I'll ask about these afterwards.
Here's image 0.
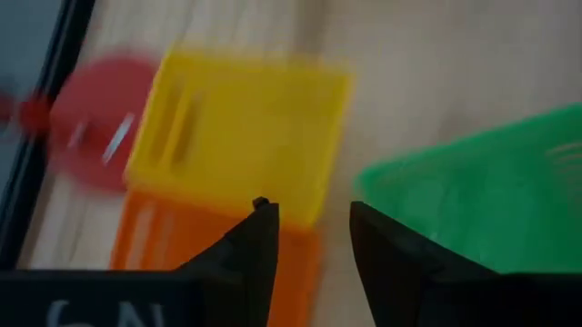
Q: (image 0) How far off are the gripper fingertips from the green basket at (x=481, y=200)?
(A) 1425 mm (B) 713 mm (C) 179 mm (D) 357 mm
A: (C) 179 mm
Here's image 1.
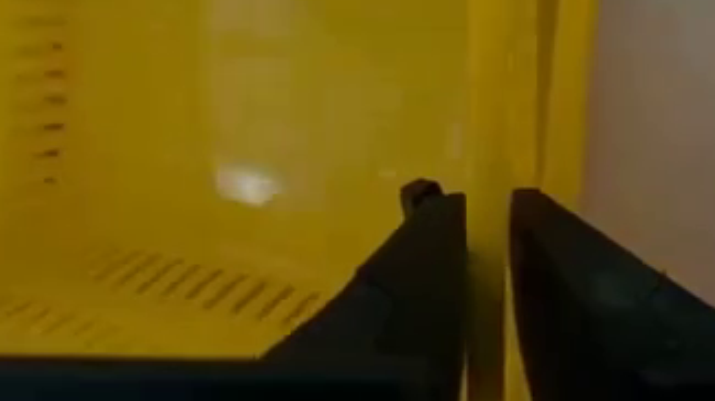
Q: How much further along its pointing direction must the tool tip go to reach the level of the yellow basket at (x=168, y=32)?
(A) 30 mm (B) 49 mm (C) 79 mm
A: (C) 79 mm
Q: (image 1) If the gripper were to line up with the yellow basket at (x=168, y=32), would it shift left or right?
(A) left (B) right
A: (A) left
